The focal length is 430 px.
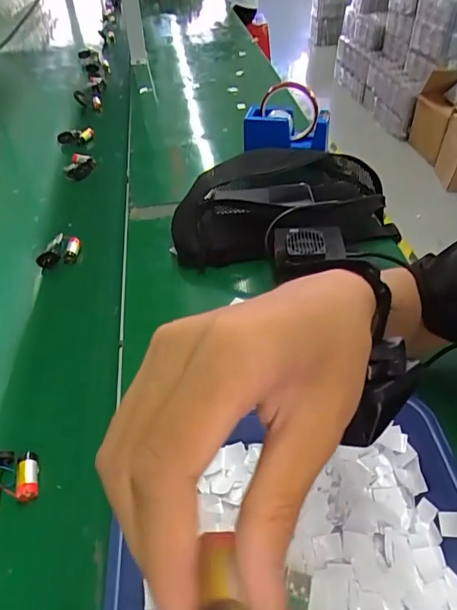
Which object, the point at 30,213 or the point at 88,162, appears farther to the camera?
the point at 88,162

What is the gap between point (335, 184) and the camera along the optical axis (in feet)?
2.174

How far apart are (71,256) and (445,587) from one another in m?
0.511

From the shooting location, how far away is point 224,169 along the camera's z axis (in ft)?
1.902

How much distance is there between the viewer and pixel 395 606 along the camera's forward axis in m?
0.272

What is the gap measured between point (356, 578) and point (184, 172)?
25.75 inches

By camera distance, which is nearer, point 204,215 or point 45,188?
point 204,215

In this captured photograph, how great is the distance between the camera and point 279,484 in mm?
137

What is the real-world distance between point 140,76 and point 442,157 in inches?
66.55

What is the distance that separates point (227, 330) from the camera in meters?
0.130

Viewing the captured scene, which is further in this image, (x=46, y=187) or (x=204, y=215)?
(x=46, y=187)

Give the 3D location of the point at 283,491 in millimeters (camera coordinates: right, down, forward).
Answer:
(17, 58, 136)

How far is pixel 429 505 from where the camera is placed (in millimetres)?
318

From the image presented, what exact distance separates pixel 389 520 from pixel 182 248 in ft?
1.160

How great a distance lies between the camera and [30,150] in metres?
0.805

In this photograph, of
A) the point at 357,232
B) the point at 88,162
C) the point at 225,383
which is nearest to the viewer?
the point at 225,383

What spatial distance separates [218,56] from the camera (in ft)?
3.817

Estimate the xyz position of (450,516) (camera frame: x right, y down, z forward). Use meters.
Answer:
(0.154, 0.147, 0.302)

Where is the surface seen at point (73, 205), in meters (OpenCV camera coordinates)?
(-0.237, -0.152, 0.665)

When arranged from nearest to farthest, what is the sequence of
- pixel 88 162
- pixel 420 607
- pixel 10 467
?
pixel 420 607
pixel 10 467
pixel 88 162

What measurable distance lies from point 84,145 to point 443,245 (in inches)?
79.35

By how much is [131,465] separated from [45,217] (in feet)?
1.963

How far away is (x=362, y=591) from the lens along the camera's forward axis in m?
0.280
